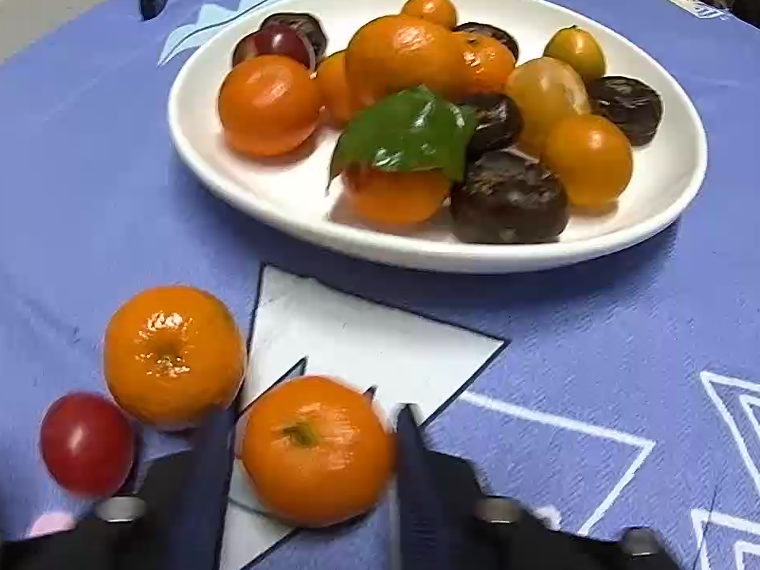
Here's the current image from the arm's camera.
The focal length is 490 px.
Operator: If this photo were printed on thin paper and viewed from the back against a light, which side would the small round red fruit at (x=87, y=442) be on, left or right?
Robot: right
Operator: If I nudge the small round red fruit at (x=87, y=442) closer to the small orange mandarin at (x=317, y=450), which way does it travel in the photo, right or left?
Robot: right
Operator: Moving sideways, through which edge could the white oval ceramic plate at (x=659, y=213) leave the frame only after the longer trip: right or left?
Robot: left
